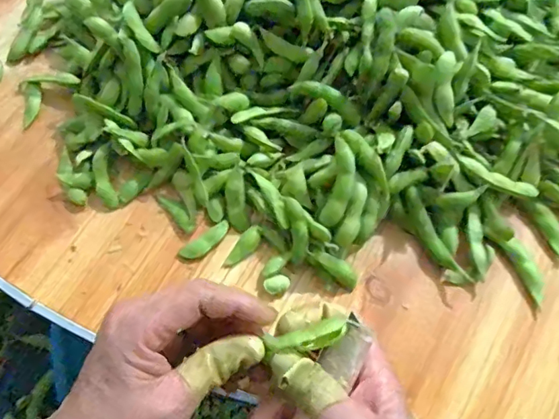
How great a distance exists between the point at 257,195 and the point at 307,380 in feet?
0.453

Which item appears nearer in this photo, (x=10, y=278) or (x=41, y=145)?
(x=10, y=278)

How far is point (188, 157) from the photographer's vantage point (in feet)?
1.137

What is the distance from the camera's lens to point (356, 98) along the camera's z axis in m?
0.353

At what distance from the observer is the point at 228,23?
0.362m

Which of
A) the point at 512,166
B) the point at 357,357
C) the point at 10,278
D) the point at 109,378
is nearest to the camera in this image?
the point at 109,378

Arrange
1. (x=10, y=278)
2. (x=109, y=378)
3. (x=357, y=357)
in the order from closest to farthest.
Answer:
(x=109, y=378) < (x=357, y=357) < (x=10, y=278)

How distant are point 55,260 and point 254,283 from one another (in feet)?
0.453

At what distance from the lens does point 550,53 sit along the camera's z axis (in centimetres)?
39.1

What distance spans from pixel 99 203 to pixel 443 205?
0.240m

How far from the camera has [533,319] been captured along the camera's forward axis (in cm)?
34.7

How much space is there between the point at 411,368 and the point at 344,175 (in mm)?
130

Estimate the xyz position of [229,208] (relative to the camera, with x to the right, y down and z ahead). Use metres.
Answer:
(-0.036, -0.001, 0.351)

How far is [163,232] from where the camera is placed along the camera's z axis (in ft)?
1.133

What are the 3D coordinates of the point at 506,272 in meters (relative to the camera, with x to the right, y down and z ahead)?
(0.151, 0.043, 0.356)

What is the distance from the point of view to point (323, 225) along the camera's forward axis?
0.331 metres

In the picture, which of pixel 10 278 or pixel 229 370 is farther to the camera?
pixel 10 278

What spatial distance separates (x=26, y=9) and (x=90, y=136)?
0.151 metres

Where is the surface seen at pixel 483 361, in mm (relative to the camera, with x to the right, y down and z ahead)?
(129, 98, 334)

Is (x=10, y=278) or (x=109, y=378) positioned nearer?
(x=109, y=378)

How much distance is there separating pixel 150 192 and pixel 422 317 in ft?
0.673

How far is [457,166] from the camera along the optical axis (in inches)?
13.98

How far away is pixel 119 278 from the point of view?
0.330 meters
